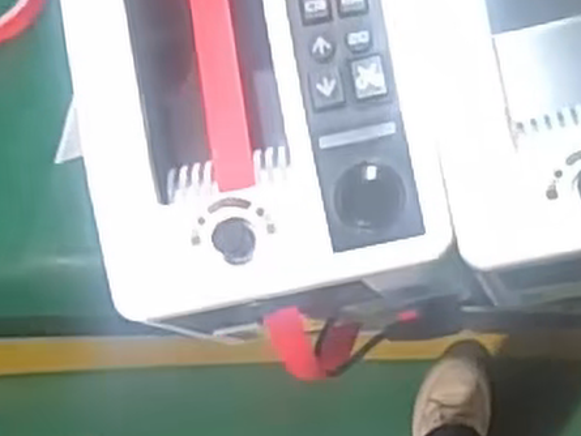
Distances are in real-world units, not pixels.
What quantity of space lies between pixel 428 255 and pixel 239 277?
0.235 feet

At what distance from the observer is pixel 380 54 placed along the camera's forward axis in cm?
37.9

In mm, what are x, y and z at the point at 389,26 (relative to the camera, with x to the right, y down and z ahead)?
(37, -70, 380)

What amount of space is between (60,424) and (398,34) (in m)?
1.261

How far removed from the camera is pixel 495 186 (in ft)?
1.208

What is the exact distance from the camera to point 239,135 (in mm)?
405

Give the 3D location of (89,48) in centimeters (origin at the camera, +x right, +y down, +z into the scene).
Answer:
(-7.6, -6.4, 40.9)

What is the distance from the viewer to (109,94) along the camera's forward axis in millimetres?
401

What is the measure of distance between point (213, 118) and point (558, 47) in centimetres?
13.5

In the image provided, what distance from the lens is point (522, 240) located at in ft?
1.195

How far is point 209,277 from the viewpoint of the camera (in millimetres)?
387

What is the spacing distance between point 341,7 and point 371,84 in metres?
0.032

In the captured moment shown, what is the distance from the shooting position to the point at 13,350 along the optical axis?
1.416 m

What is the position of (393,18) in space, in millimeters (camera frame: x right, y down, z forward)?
(39, -73, 380)

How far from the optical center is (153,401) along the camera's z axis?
1.594m

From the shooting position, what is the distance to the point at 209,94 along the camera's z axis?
411 millimetres

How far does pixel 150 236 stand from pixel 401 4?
12.8cm

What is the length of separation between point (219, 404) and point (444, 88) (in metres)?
1.322
